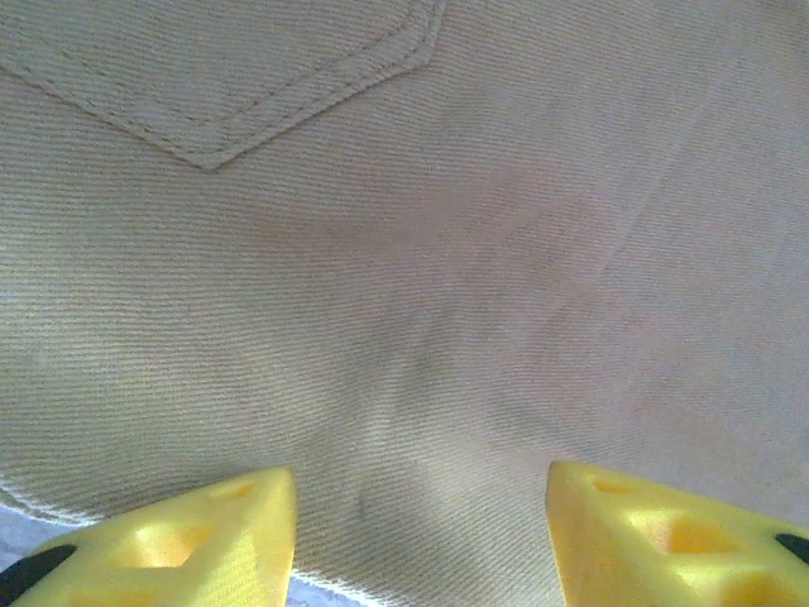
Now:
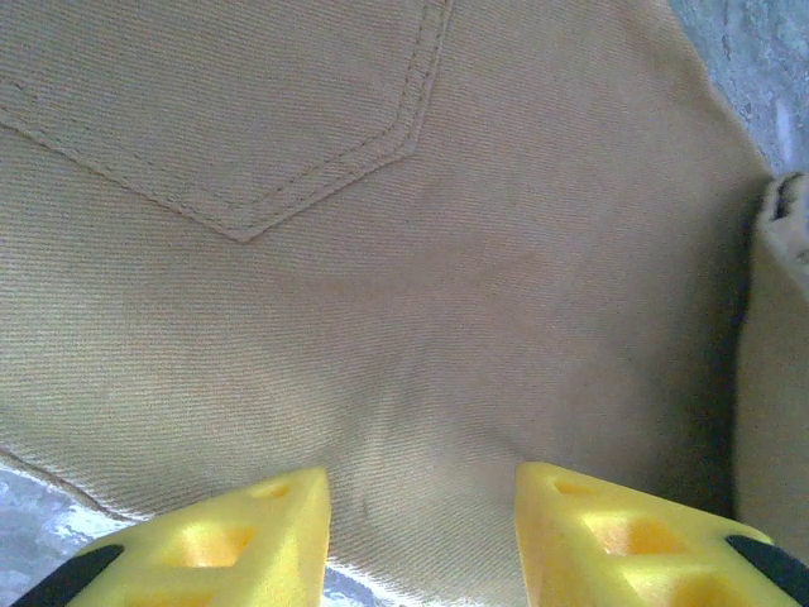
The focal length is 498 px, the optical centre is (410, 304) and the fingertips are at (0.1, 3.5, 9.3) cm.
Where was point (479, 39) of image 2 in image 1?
out of view
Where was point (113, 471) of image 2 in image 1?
[34, 456]
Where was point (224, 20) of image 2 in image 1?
out of view
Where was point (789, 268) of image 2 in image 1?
out of view
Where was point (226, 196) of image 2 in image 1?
[187, 110]
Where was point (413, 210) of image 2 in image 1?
[430, 136]
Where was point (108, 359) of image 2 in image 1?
[37, 316]
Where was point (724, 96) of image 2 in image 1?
out of view
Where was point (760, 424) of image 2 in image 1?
out of view
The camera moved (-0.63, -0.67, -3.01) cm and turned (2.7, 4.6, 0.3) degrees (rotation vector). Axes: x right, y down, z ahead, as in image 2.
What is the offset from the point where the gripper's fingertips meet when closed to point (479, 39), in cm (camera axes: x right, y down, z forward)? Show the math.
In image 1: out of view, so can't triangulate
Estimated depth ≈ 16.8 cm
Right of the camera = (x - centre x) · depth / focal length = (479 - 410) · 16.8 / 498 = 2.3 cm
Down from the camera = (y - centre y) · depth / focal length = (39 - 304) · 16.8 / 498 = -8.9 cm
From the fingertips = (right, down, depth) - fingertips = (2.3, -8.9, 16.8) - (0.1, 3.5, 9.3) = (2.2, -12.4, 7.5) cm
Between the fingers? no
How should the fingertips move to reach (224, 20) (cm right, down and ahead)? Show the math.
In image 1: out of view, so can't triangulate
Estimated depth ≈ 12.8 cm
Right of the camera ≈ -4.9 cm
Down from the camera ≈ -7.4 cm
From the fingertips = (right, down, depth) - fingertips = (-4.9, -7.4, 12.8) - (0.1, 3.5, 9.3) = (-5.0, -10.9, 3.5) cm
Between the fingers? no
